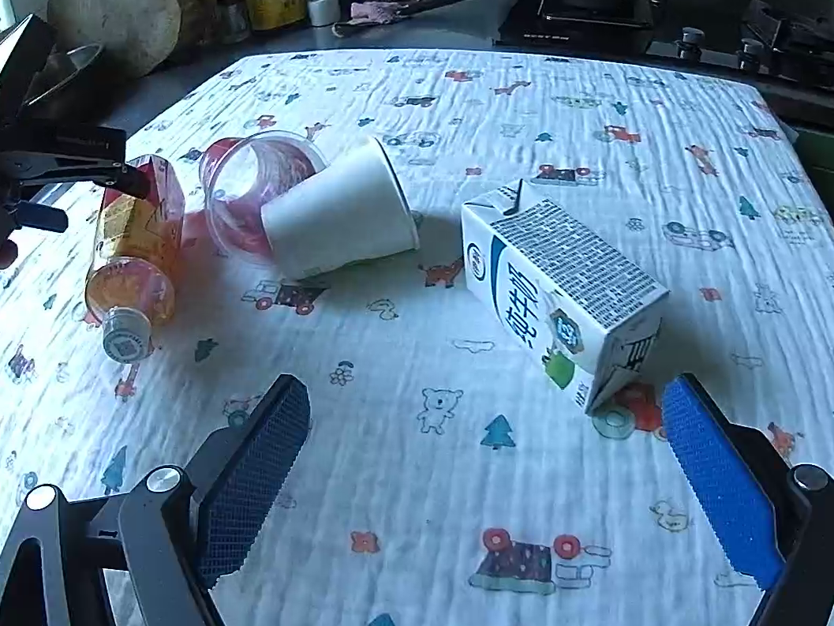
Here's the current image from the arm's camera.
Q1. Turn the photo upside down with a half-turn. Is the bottle at <130, 294> then to the left or right of the white cup?
A1. Right.

Q2. Two claims: the bottle at <130, 294> is to the left of the white cup, or the bottle at <130, 294> is to the right of the white cup, from the camera's view. Which direction appears in the true claim: left or right?
A2. Left.

